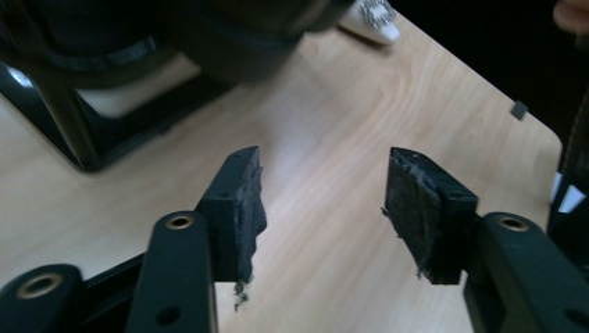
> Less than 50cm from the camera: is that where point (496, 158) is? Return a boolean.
True
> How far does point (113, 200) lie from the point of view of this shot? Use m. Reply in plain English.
Relative to the camera, point (113, 200) sits at a depth of 0.218m.
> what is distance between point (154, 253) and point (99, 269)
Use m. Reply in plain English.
The actual distance between point (154, 253) and point (99, 269) is close to 0.172m.
